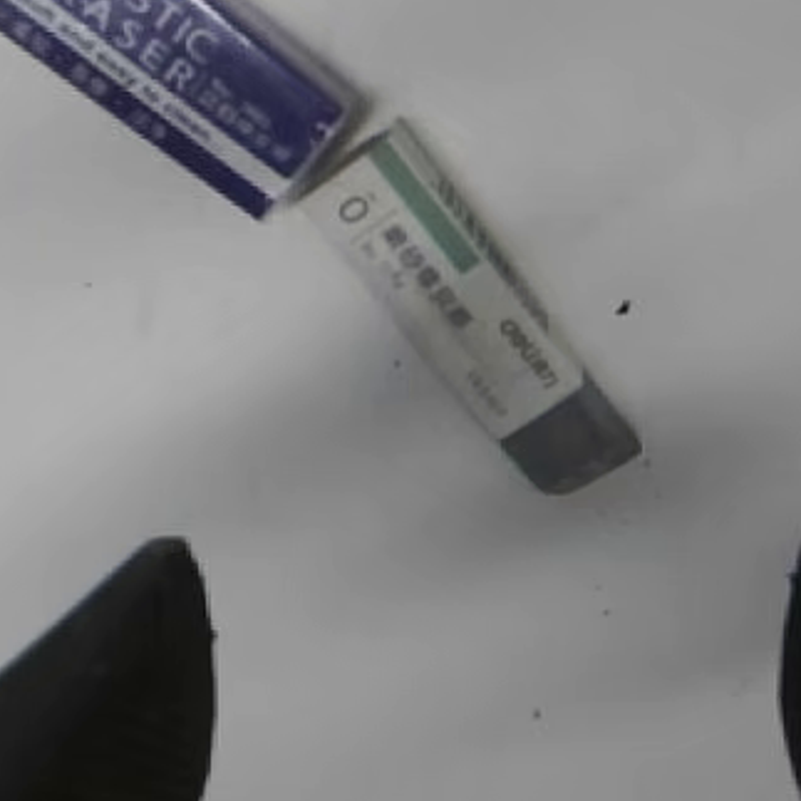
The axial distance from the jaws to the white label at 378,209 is 7 centimeters.
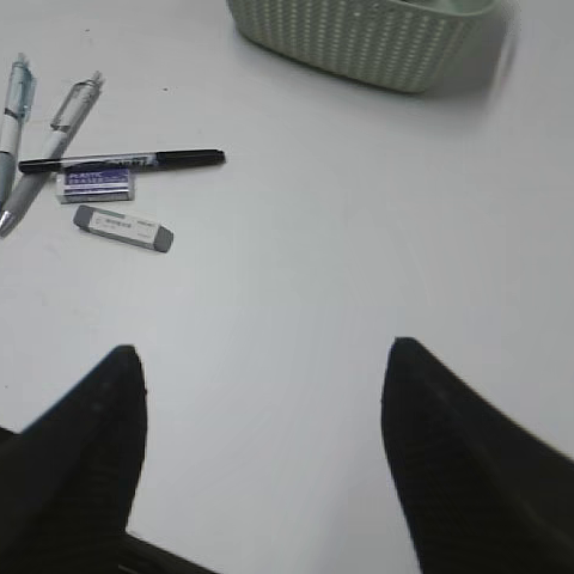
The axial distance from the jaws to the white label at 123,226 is 27 centimeters.
